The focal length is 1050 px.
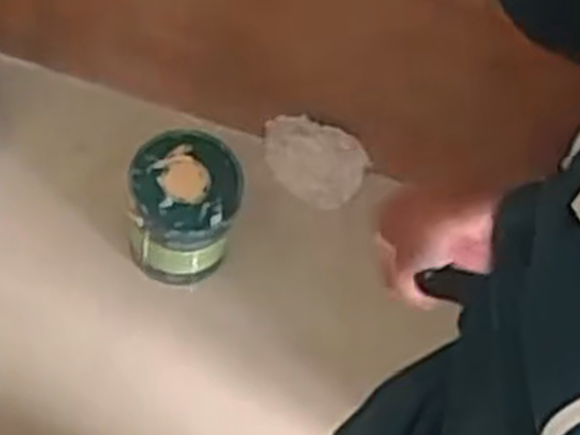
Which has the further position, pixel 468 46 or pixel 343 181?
pixel 343 181

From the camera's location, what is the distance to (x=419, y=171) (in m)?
1.736

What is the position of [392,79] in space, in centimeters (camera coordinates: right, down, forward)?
(15.7, -21.1, 162.7)

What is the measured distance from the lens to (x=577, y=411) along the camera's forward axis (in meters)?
0.291

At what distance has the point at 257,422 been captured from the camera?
1638 mm

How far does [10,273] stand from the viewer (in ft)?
5.492

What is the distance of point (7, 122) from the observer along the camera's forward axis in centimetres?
183.2

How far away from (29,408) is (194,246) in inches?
13.50

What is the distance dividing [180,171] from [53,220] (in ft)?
0.996

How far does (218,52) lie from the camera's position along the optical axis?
166.1cm

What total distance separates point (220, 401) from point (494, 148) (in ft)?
1.895

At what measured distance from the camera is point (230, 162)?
165.7 cm

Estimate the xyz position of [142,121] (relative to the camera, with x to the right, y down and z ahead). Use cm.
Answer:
(-27.7, -18.1, 196.8)

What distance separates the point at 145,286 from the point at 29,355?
23.7 cm

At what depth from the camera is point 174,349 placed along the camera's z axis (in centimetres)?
168.3

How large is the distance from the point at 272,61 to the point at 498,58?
1.132 ft

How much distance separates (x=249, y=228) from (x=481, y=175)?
0.403 meters

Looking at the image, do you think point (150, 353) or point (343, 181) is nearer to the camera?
point (150, 353)

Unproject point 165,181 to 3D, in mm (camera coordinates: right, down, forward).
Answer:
(-189, -55, 1596)

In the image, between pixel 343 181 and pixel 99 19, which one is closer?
pixel 99 19

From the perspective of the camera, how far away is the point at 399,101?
5.425 feet
